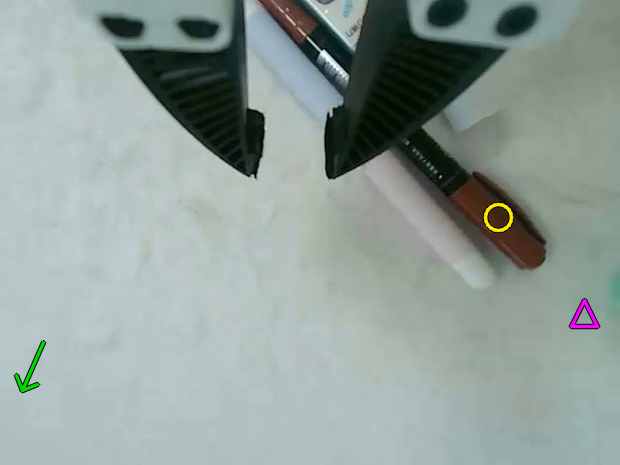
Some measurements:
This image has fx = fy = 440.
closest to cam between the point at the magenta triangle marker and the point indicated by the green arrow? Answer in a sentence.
Comparing the point at the magenta triangle marker and the point indicated by the green arrow, the smaller distance from the camera belongs to the point at the magenta triangle marker.
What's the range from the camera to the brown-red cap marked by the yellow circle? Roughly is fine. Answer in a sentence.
The distance from the camera to the brown-red cap marked by the yellow circle is 6 in.
